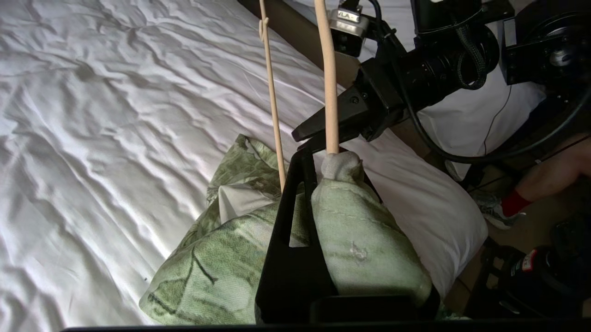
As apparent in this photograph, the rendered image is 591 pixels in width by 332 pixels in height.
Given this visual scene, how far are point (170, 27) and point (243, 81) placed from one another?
0.730 ft

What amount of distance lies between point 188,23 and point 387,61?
23.81 inches

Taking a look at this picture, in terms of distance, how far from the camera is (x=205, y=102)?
22.87 inches

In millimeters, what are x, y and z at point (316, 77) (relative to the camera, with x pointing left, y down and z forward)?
(-50, -224, 714)

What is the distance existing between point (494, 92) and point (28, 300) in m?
1.27

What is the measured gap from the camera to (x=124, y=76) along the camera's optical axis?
57.0 centimetres

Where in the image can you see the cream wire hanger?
(328, 92)

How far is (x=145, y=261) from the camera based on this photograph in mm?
403

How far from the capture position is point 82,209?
420 millimetres

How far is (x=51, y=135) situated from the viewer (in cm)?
47.1

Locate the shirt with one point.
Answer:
[208,258]

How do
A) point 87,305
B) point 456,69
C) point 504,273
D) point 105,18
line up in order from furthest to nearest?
1. point 105,18
2. point 504,273
3. point 87,305
4. point 456,69

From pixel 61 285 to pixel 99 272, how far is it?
0.136 ft

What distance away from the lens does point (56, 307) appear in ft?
1.15

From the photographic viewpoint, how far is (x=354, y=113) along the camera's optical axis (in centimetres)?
25.5

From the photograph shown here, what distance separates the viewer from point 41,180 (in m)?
0.43

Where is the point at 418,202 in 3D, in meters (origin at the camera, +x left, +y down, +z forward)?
(-0.236, 0.061, 0.575)

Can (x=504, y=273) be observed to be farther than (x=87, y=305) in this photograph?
Yes

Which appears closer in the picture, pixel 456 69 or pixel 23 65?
pixel 456 69
